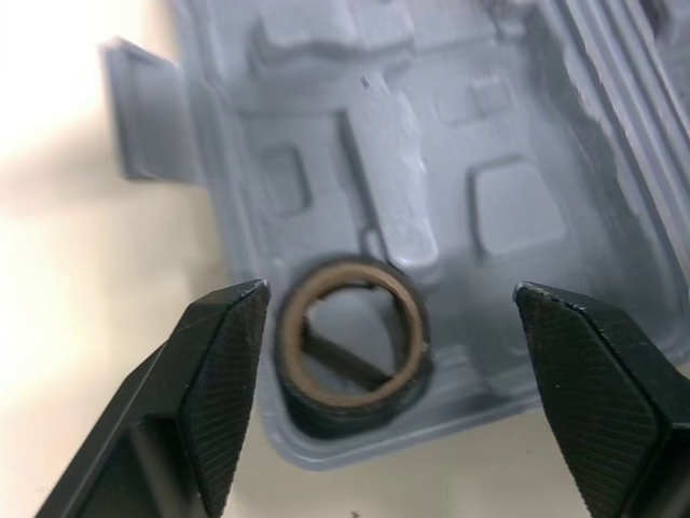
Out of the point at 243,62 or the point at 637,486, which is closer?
the point at 637,486

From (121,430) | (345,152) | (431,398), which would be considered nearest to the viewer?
(121,430)

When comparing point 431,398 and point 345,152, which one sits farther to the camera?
point 345,152

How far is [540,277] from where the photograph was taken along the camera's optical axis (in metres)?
0.123

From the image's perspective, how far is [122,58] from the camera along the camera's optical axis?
0.111 m

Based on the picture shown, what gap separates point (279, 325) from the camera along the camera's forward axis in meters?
0.115

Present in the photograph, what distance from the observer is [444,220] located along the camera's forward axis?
126 mm

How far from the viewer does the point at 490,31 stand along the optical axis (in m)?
0.137

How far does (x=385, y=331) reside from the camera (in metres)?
0.117

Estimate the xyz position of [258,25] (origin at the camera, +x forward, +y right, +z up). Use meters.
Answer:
(0.134, -0.028, 0.075)

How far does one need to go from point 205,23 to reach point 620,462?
0.517 ft

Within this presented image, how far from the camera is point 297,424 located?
10.6 cm

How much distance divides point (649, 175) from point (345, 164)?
0.290 feet

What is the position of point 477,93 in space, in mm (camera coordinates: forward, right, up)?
(135, 42, 53)

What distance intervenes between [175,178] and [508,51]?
0.366 feet

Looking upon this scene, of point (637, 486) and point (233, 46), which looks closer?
point (637, 486)

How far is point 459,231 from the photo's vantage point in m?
0.126

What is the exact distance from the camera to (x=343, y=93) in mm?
132

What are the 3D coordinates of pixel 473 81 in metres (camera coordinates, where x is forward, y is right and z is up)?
(0.135, 0.042, 0.057)

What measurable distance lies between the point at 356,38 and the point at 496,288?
0.090 metres

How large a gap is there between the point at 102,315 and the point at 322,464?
7.9cm

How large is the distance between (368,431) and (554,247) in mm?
76

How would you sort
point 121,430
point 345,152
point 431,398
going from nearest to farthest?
point 121,430
point 431,398
point 345,152
